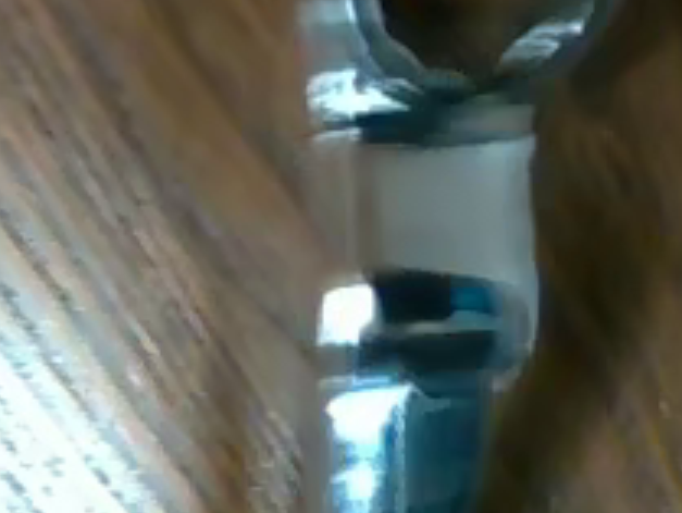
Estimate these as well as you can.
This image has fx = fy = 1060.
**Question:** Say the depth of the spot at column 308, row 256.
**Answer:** The spot at column 308, row 256 appears at a camera distance of 7.4 centimeters.

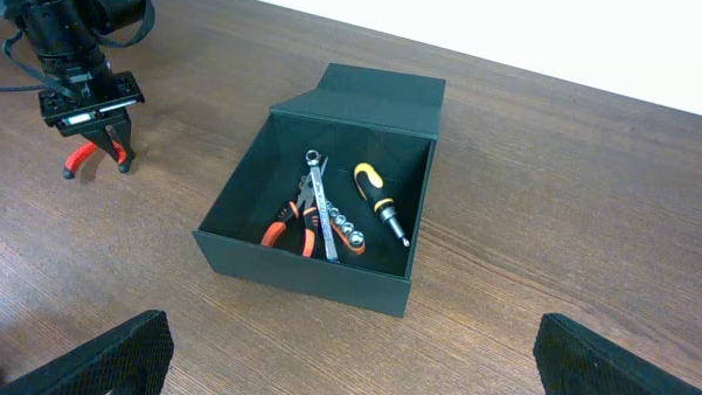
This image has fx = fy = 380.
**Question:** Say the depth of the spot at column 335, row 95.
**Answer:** The spot at column 335, row 95 appears at a camera distance of 57.5 centimeters.

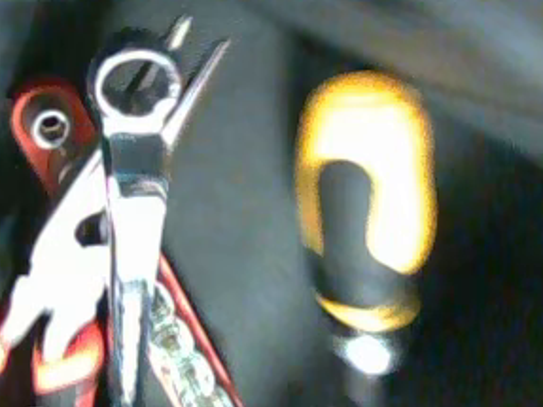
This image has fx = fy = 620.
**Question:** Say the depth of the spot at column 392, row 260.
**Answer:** The spot at column 392, row 260 appears at a camera distance of 15.8 centimeters.

